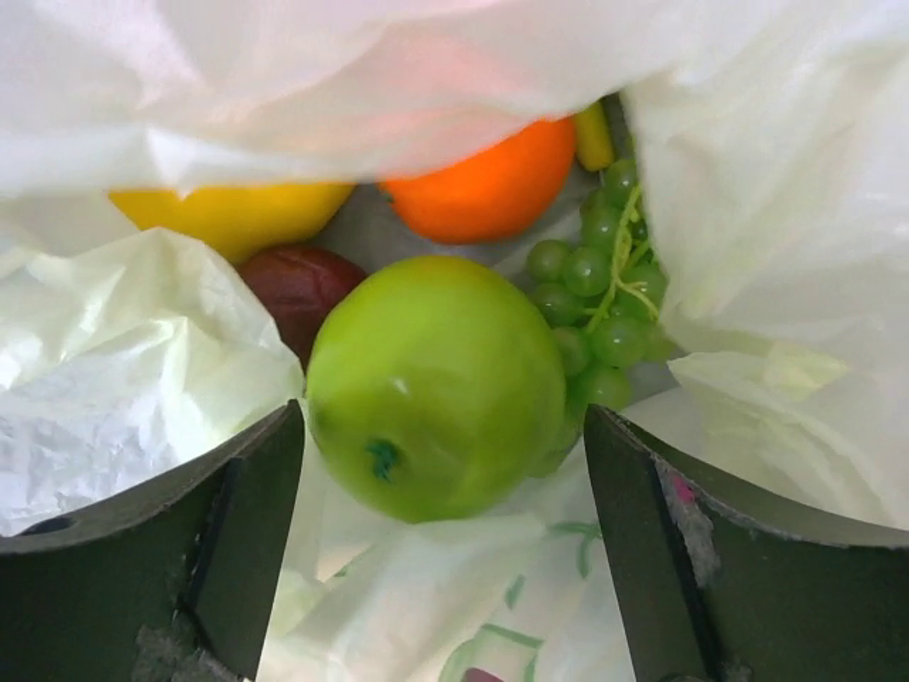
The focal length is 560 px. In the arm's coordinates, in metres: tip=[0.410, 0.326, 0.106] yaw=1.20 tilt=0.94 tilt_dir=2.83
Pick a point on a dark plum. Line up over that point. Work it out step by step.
Dark plum: at (291, 291)
Where the gripper would land: (444, 420)
Offset right in the picture ≈ -0.055 m
Offset up in the picture ≈ 0.041 m
Picture right, in the arm's axes = (cos(yaw), sin(yaw)) = (cos(1.20), sin(1.20)) = (0.362, 0.932)
Picture up, in the arm's axes = (-sin(yaw), cos(yaw)) = (-0.932, 0.362)
Move = offset right × picture right + offset up × picture up = -0.055 × (0.362, 0.932) + 0.041 × (-0.932, 0.362) = (-0.058, -0.036) m
New position = tip + move = (0.410, 0.326) + (-0.058, -0.036) = (0.352, 0.290) m
Length of the move = √((-0.058)² + (-0.036)²) = 0.068 m
Already lined up (within 0.02 m)? 0.068 ≥ 0.02, so no
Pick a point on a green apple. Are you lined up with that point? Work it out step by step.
Green apple: at (433, 385)
Where the gripper would land: (444, 420)
Offset right in the picture ≈ -0.002 m
Offset up in the picture ≈ 0.010 m
Picture right, in the arm's axes = (cos(yaw), sin(yaw)) = (cos(1.20), sin(1.20)) = (0.362, 0.932)
Picture up, in the arm's axes = (-sin(yaw), cos(yaw)) = (-0.932, 0.362)
Move = offset right × picture right + offset up × picture up = -0.002 × (0.362, 0.932) + 0.010 × (-0.932, 0.362) = (-0.010, 0.002) m
New position = tip + move = (0.410, 0.326) + (-0.010, 0.002) = (0.400, 0.328) m
Length of the move = √((-0.010)² + 0.002²) = 0.010 m
Lined up (within 0.02 m)? 0.010 < 0.02, so yes
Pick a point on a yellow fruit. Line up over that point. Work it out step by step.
Yellow fruit: at (235, 213)
Where the gripper would land: (444, 420)
Offset right in the picture ≈ -0.071 m
Offset up in the picture ≈ 0.066 m
Picture right, in the arm's axes = (cos(yaw), sin(yaw)) = (cos(1.20), sin(1.20)) = (0.362, 0.932)
Picture up, in the arm's axes = (-sin(yaw), cos(yaw)) = (-0.932, 0.362)
Move = offset right × picture right + offset up × picture up = -0.071 × (0.362, 0.932) + 0.066 × (-0.932, 0.362) = (-0.087, -0.042) m
New position = tip + move = (0.410, 0.326) + (-0.087, -0.042) = (0.323, 0.284) m
Length of the move = √((-0.087)² + (-0.042)²) = 0.097 m
Already lined up (within 0.02 m)? 0.097 ≥ 0.02, so no
